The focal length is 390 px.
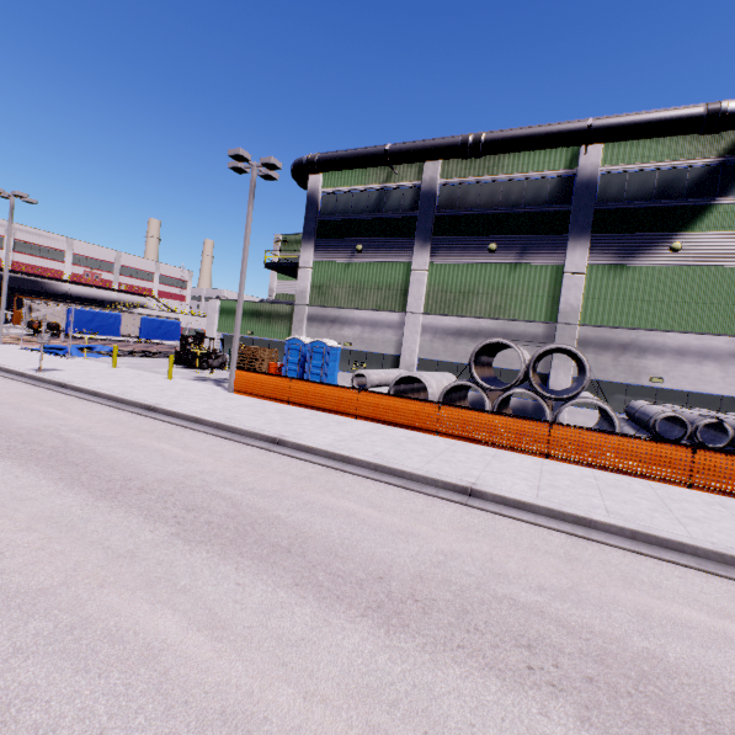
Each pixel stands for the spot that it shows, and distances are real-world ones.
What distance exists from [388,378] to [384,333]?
4.88 metres

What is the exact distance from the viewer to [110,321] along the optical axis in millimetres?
31310

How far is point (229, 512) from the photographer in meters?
6.34

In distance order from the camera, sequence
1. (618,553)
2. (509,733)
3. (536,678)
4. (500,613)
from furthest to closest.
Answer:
(618,553), (500,613), (536,678), (509,733)

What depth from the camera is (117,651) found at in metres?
3.45

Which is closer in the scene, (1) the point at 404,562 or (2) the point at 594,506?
(1) the point at 404,562

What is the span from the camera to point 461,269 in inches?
863

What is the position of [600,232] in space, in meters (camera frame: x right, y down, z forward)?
(11.26, -6.59, 19.05)

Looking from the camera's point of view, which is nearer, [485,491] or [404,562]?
[404,562]

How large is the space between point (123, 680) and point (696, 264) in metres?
23.0

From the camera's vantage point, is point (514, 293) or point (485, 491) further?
point (514, 293)

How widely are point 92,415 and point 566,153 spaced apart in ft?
76.2

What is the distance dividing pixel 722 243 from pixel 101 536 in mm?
23580

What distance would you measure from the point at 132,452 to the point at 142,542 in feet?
13.5

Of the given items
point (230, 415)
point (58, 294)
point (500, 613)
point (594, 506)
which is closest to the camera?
point (500, 613)

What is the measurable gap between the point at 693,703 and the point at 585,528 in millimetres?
3729

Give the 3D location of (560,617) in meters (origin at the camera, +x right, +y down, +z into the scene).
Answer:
(2.27, 2.93, 4.71)

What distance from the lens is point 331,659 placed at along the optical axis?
3669mm

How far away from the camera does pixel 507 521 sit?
7.37 meters

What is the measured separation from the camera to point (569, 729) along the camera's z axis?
326 centimetres

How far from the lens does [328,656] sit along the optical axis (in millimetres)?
3692

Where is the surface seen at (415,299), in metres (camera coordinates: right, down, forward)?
(2.77, -3.96, 22.81)

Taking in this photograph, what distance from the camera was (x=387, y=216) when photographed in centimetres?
2383
